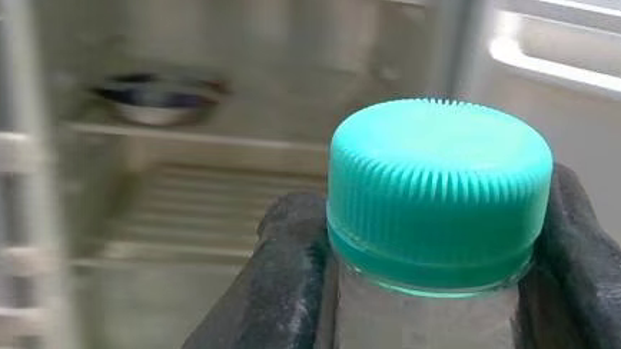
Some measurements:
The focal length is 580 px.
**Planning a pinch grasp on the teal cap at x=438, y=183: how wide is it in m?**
In reality, the teal cap at x=438, y=183 is 0.028 metres wide.

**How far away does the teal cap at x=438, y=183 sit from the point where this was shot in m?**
The camera depth at the teal cap at x=438, y=183 is 0.066 metres.

